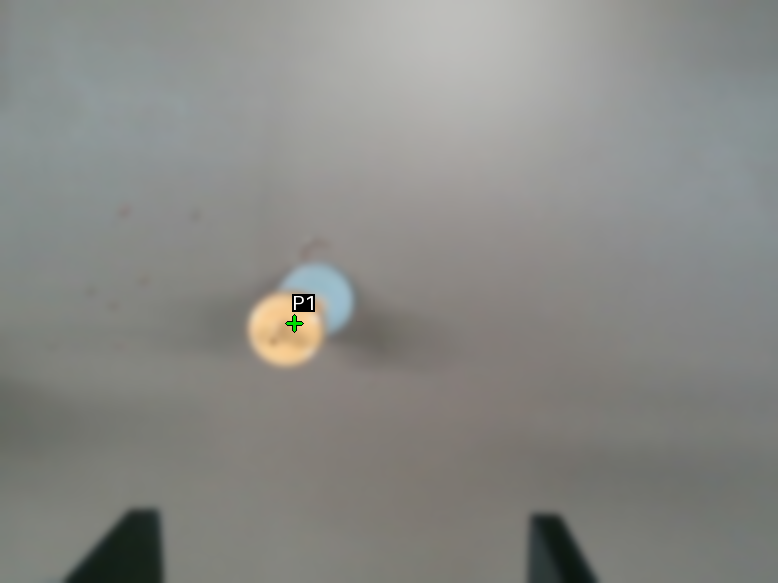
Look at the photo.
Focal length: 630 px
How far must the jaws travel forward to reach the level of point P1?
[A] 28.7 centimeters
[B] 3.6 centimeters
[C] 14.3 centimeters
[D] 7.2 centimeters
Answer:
A
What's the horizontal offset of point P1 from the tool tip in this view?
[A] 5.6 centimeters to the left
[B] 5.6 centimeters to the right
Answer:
A
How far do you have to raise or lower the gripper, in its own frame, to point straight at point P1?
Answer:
1.0 centimeters up.
